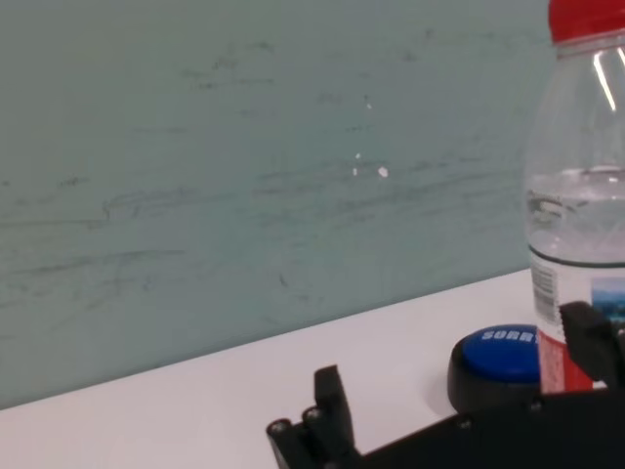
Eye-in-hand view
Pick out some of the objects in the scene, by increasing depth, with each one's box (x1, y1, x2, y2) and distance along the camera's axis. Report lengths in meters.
- clear plastic water bottle: [524, 0, 625, 393], 0.224 m
- blue push button: [462, 324, 540, 383], 0.348 m

